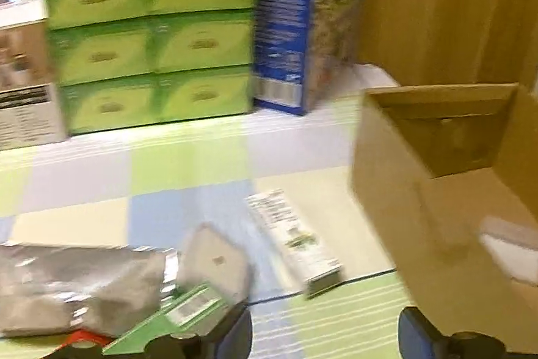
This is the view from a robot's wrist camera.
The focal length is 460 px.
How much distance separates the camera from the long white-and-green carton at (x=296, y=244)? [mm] around 412mm
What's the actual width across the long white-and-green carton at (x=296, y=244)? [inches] around 1.6in
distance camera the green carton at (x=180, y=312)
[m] around 0.312m
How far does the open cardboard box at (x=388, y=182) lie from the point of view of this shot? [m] around 0.419m
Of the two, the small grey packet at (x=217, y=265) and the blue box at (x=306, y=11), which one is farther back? the blue box
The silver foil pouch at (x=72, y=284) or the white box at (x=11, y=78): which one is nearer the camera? the silver foil pouch
